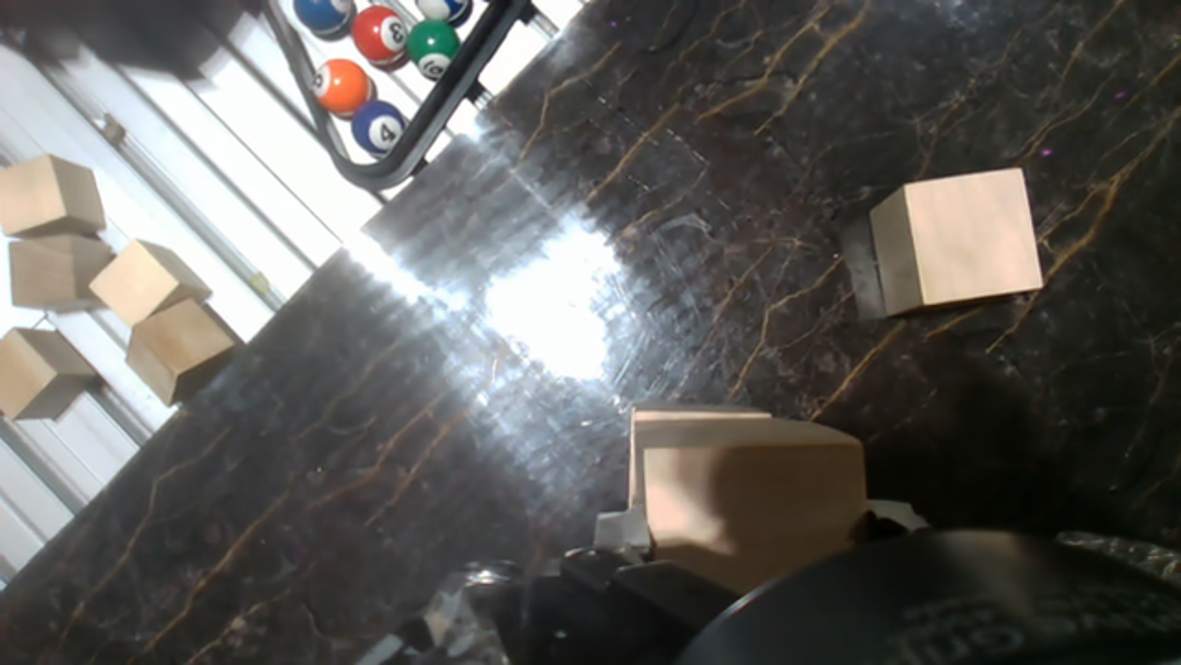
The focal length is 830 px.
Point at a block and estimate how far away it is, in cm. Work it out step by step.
Location: (953, 222)
Opposite edges: (944, 180), (965, 300)
Size in the image = √((965 − 944)² + (300 − 180)²) = 122 px
True size ≈ 5.0 cm
Depth = focal length × true size / size in the image = 830 × 5.0 / 122 = 34.0 cm
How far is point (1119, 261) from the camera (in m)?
0.39
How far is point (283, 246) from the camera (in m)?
0.40
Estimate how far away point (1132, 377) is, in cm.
38.5
